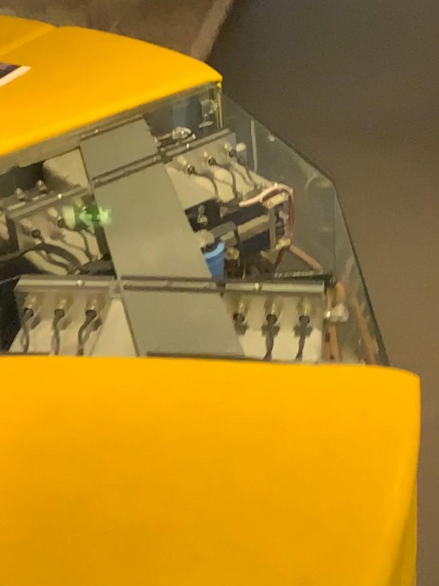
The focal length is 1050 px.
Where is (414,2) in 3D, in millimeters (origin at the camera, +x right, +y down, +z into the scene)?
(711, -1048, 3718)

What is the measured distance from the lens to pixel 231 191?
1826 millimetres

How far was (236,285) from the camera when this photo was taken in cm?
155

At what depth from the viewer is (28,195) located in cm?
186

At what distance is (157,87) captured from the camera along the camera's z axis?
82.6 inches

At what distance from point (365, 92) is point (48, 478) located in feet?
7.19

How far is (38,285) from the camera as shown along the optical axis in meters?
1.63

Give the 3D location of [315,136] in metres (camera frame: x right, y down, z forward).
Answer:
(0.27, -0.44, 2.93)

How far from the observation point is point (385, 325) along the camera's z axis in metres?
2.21

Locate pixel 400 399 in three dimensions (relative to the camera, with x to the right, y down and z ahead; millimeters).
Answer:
(212, 124, 1260)

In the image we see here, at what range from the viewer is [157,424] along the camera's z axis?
1254mm

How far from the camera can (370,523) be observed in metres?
1.12

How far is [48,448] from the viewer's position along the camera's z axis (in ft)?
4.05
